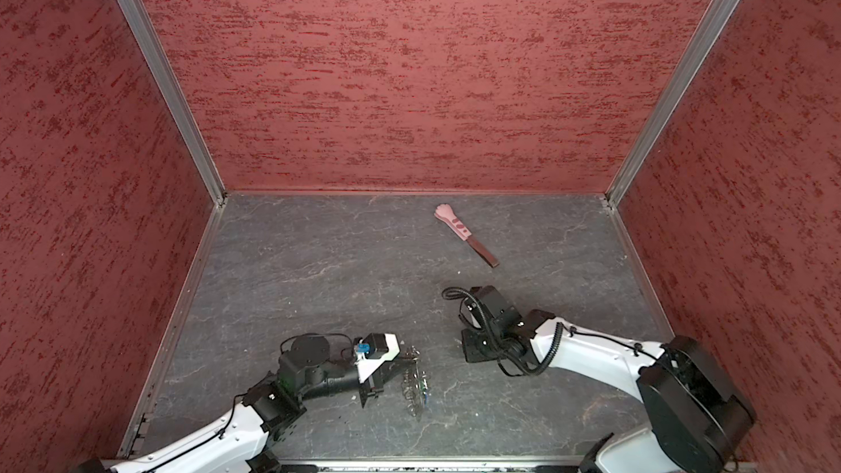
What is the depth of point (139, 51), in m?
0.905
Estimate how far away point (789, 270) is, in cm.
71.7
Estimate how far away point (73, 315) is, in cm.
71.6
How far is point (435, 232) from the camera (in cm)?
115.3
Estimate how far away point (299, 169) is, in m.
1.207
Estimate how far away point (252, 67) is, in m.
0.966
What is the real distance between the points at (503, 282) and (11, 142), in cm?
97.9
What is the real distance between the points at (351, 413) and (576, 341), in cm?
48.3
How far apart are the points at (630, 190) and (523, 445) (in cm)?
80.5
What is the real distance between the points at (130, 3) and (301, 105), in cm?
38.8
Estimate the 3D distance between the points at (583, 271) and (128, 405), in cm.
109.3
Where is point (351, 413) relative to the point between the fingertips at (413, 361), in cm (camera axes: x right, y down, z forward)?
-12.2, 14.0, 11.5
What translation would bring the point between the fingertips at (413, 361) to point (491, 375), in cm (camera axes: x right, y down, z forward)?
17.5, 8.2, 16.9
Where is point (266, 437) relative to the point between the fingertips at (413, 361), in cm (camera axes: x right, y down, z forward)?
-21.1, 6.2, -14.5
